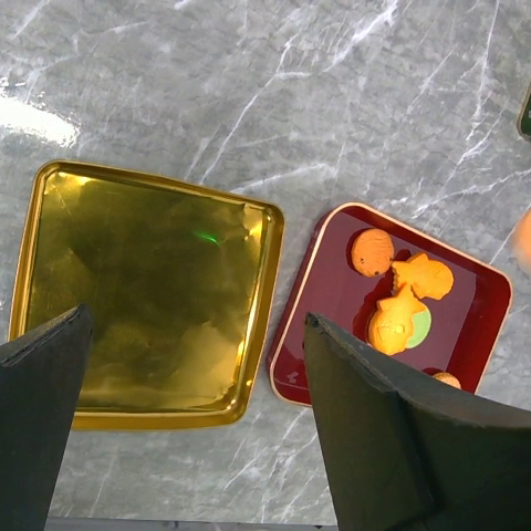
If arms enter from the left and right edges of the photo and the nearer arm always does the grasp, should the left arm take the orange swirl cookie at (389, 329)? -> no
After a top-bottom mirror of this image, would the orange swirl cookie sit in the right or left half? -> right
